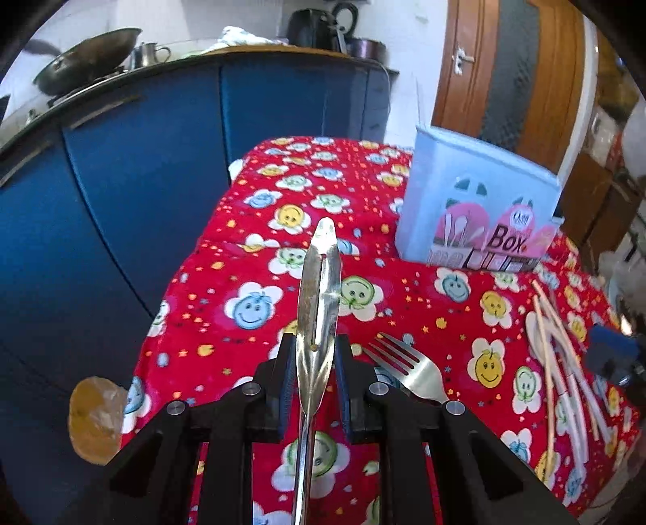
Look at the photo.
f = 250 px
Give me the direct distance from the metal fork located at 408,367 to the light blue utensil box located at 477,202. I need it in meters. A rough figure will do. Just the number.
0.14

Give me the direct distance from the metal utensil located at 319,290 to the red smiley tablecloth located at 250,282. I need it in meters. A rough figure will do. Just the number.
0.07

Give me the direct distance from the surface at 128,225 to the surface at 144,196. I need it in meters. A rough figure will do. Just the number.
0.07

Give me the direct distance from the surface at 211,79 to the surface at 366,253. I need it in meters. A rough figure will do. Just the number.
0.55

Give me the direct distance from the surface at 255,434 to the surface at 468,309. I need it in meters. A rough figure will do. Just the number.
0.18

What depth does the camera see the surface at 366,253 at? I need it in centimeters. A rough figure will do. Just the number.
23

